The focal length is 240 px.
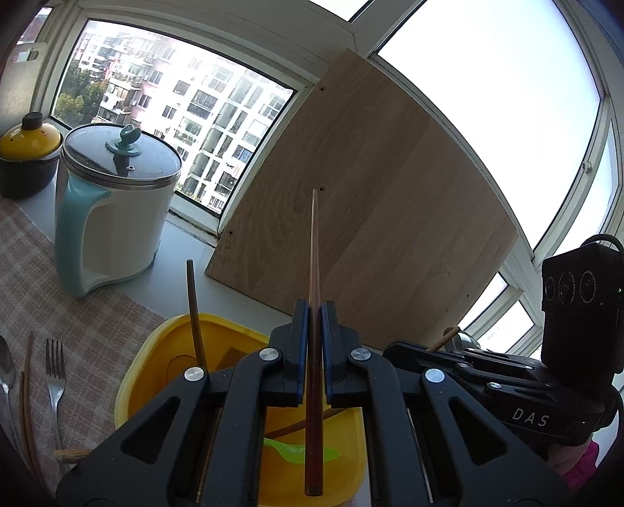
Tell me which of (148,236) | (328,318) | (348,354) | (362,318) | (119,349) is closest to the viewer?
(348,354)

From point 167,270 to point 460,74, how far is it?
0.68 metres

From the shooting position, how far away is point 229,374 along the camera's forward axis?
0.233ft

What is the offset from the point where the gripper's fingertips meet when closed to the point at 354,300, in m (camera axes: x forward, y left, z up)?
(0.281, -0.073, -0.060)

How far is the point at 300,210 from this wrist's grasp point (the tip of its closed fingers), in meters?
0.23

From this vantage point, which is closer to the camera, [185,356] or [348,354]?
[348,354]

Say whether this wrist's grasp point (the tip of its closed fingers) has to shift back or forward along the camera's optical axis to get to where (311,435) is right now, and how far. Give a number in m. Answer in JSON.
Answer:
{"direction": "back", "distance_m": 0.057}

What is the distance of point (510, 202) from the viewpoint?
1.695ft

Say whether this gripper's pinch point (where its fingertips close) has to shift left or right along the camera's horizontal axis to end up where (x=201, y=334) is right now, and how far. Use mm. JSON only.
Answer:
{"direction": "left", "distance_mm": 74}

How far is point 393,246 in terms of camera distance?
15.11 inches

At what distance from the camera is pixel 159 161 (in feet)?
0.75

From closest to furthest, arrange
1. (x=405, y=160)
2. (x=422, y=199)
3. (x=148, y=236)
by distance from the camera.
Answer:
(x=148, y=236) < (x=405, y=160) < (x=422, y=199)

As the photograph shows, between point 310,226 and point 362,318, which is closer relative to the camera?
point 310,226

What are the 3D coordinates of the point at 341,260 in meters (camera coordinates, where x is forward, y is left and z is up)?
(0.379, -0.045, -0.022)

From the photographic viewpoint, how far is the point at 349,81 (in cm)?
28.1

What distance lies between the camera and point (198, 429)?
4.8 cm

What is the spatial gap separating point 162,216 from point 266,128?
247 millimetres

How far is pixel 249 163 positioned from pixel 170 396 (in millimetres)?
418

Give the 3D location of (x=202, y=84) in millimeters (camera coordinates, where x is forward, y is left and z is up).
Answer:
(336, 204, 300)

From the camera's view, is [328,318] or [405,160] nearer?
[328,318]

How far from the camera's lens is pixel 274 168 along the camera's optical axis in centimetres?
31.5

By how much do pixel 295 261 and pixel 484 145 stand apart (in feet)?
1.71

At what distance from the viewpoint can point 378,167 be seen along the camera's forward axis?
0.33 m

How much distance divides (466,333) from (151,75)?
83.9 cm

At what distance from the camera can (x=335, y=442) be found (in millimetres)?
130

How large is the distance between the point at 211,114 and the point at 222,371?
443mm

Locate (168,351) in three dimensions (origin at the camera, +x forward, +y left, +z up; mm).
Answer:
(118, 89, -65)
